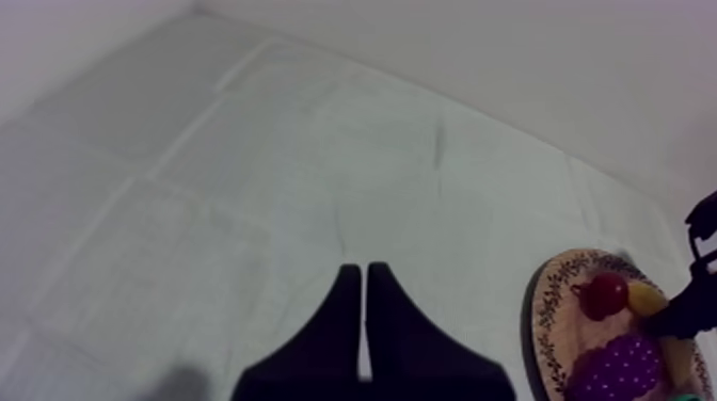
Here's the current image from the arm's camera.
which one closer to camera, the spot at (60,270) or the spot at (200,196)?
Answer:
The spot at (60,270)
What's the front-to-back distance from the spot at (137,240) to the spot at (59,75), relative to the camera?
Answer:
Roughly 0.103 meters
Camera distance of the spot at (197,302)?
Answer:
Roughly 0.300 meters
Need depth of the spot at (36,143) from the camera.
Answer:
Roughly 0.361 meters
